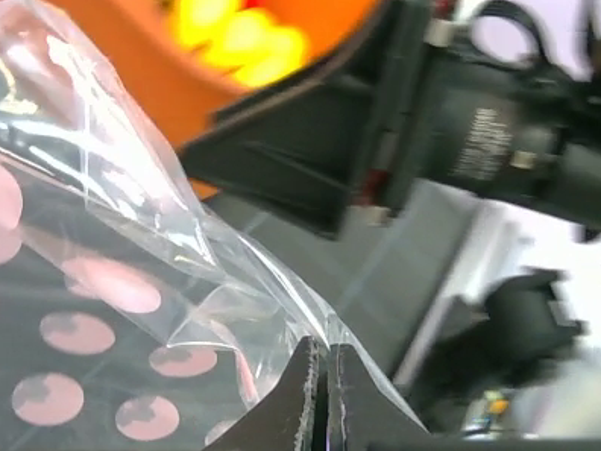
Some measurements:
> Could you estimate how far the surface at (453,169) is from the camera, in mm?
~253 millimeters
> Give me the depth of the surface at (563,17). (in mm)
~645 millimeters
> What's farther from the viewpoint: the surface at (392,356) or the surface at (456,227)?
the surface at (456,227)
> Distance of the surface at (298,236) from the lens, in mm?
~562 millimeters
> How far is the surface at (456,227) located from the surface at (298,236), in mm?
~247 millimeters
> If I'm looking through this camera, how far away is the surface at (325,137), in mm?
~247 millimeters
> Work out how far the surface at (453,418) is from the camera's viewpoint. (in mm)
~528 millimeters
